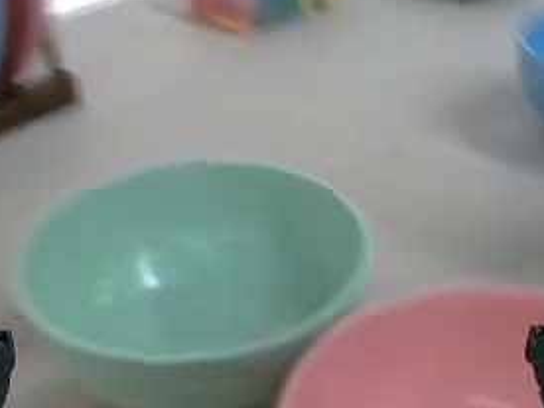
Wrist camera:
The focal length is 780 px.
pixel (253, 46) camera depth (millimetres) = 663
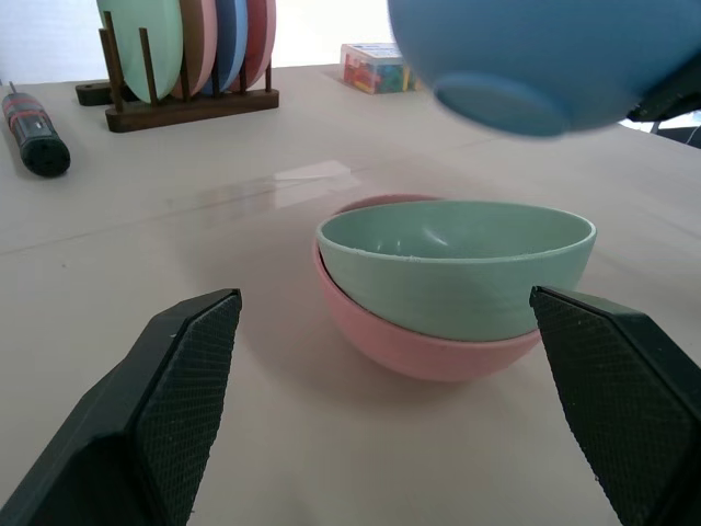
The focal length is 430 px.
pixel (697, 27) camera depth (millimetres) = 155
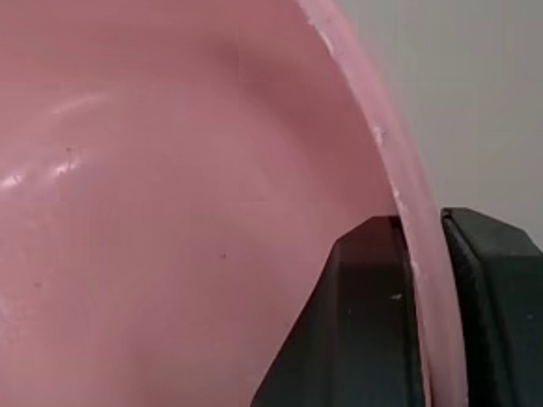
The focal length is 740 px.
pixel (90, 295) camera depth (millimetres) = 139
